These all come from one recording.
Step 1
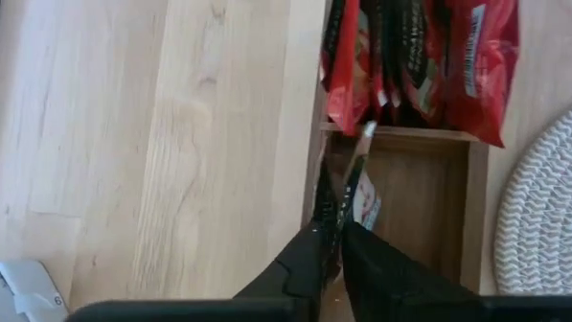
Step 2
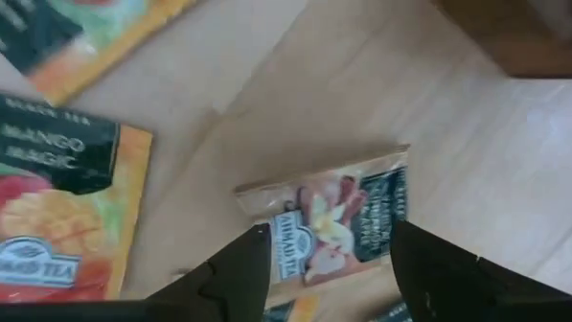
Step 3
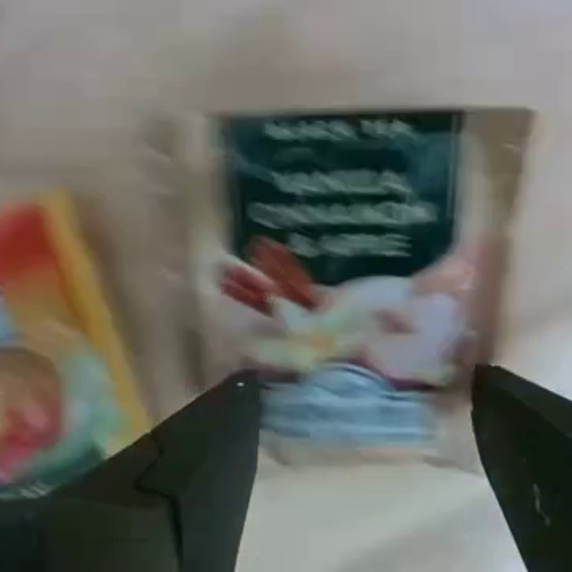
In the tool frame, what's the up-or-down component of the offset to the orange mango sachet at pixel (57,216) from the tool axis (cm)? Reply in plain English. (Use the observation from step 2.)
It's 0.3 cm up.
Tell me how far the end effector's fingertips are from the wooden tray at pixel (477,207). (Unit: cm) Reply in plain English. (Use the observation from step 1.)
About 10.7 cm from the wooden tray at pixel (477,207).
